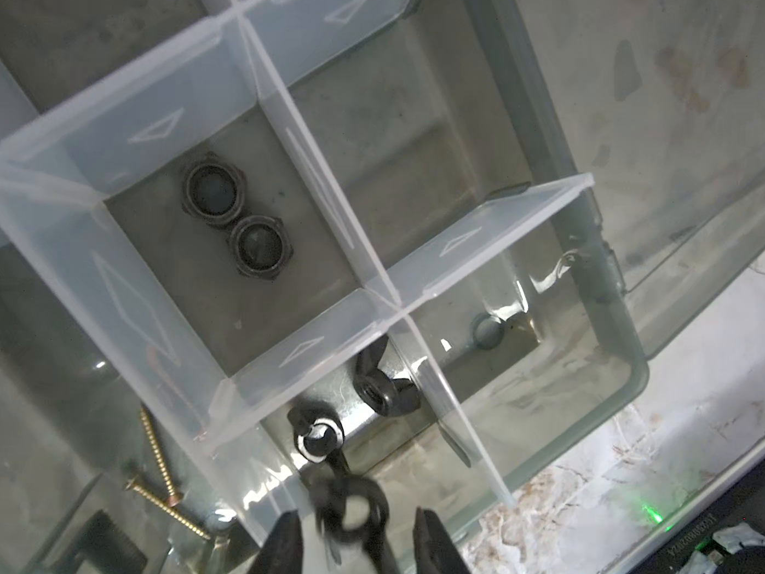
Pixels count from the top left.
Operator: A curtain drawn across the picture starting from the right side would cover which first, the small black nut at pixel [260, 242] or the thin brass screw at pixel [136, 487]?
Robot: The small black nut
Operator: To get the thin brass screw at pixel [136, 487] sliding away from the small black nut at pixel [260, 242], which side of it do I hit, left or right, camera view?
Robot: Right
